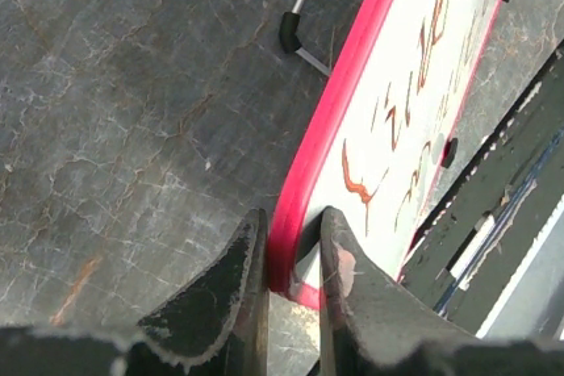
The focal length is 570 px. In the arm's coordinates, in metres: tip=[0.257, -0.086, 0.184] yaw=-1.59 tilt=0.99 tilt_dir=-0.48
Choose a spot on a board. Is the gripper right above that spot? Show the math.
Board: pixel (367, 161)
Spot straight below the gripper: (104, 176)
Gap right in the image ≈ 0.022 m
Gap up in the image ≈ 0.014 m
Image right, in the arm's axes = (cos(yaw), sin(yaw)) = (cos(-1.59), sin(-1.59)) = (-0.019, -1.000)
Image up, in the arm's axes = (-sin(yaw), cos(yaw)) = (1.000, -0.019)
Move = gap right × image right + gap up × image up = 0.022 × (-0.019, -1.000) + 0.014 × (1.000, -0.019) = (0.014, -0.022) m
Goal = tip + move = (0.257, -0.086) + (0.014, -0.022) = (0.271, -0.108) m
Length of the move = √(0.014² + (-0.022)²) = 0.026 m
Lined up (within 0.02 m)? 0.026 ≥ 0.02, so no
